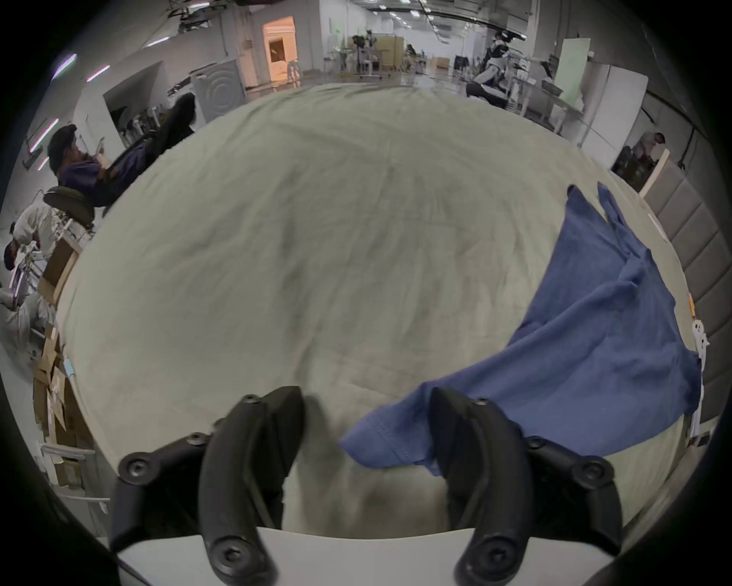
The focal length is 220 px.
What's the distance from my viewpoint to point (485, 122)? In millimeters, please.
350 mm

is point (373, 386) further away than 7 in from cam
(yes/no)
no

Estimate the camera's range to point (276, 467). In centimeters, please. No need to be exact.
7 cm

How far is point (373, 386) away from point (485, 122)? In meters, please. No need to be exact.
0.58 m

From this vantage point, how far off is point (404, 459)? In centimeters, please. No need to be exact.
10 cm

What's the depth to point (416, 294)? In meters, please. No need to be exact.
0.14 m

